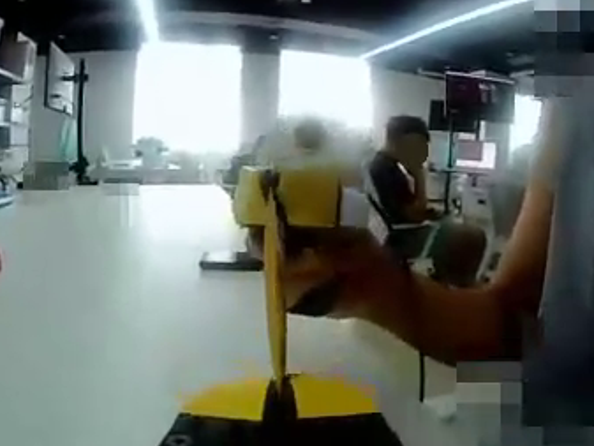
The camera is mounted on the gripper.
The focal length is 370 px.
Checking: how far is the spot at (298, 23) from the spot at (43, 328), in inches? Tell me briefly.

Around 185.9 inches.

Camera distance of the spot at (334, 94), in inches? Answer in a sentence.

The depth is 194.4 inches.

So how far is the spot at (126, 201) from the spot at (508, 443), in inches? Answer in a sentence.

The distance is about 51.6 inches.

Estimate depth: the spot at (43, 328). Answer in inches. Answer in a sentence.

The spot at (43, 328) sits about 13.2 inches away.

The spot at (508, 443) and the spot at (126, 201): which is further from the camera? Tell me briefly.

Looks like the spot at (126, 201).

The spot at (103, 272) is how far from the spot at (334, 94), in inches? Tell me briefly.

Best guess: 190.9 inches.

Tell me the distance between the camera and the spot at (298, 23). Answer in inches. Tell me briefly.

Approximately 167.2 inches.

